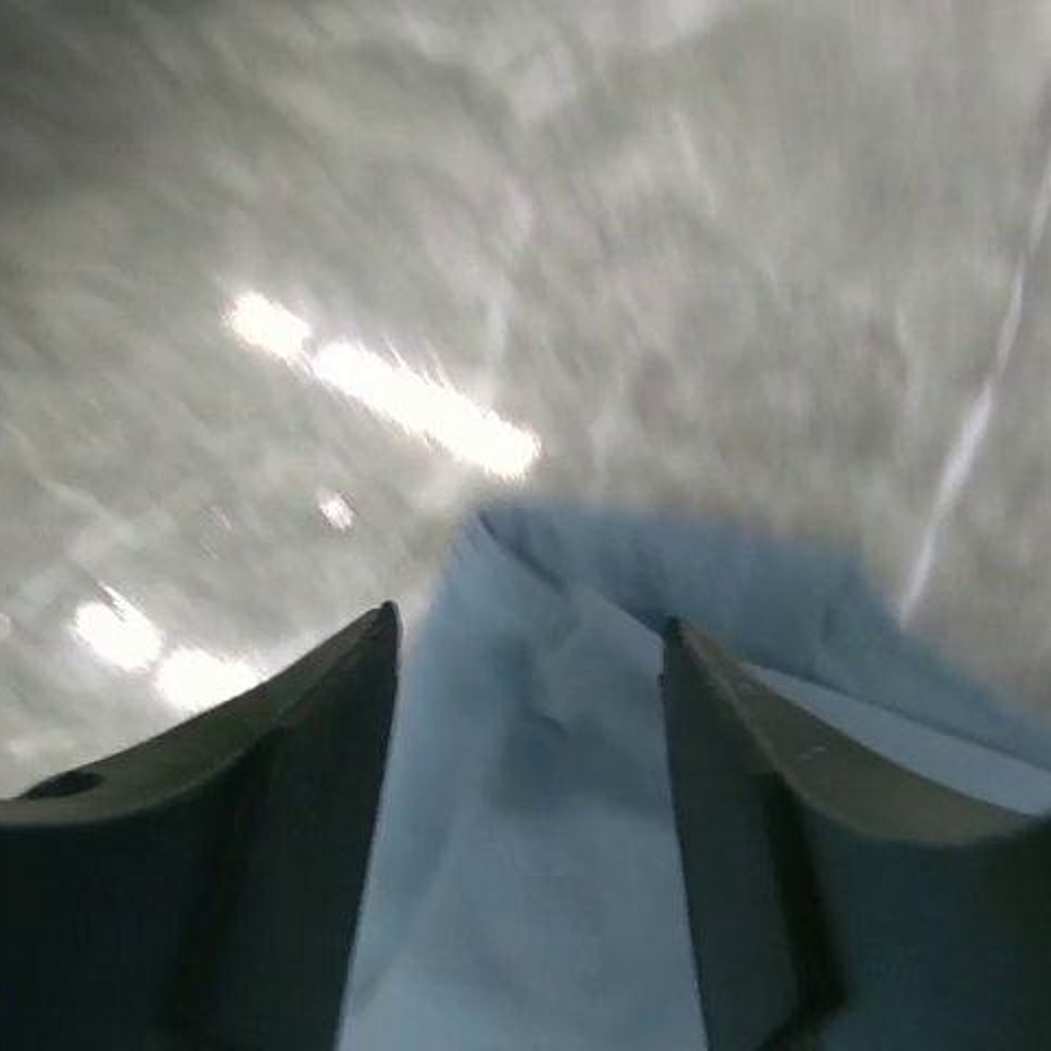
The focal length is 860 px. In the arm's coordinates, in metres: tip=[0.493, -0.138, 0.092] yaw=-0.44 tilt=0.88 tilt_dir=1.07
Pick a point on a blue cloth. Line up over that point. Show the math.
Blue cloth: pixel (526, 925)
Where the gripper would land: (522, 599)
Gap right in the picture ~ 0.003 m
Gap up in the picture ~ -0.078 m
Picture right, in the arm's axes = (cos(yaw), sin(yaw)) = (cos(-0.44), sin(-0.44)) = (0.905, -0.426)
Picture up, in the arm's axes = (-sin(yaw), cos(yaw)) = (0.426, 0.905)
Move = gap right * picture right + gap up * picture up = 0.003 * (0.905, -0.426) + (-0.078) * (0.426, 0.905) = (-0.031, -0.072) m
Target = tip + move = (0.493, -0.138) + (-0.031, -0.072) = (0.462, -0.210) m
Distance to move = sqrt((-0.031)**2 + (-0.072)**2) = 0.078 m
Already lined up (within 0.02 m)? 0.078 >= 0.02, so no
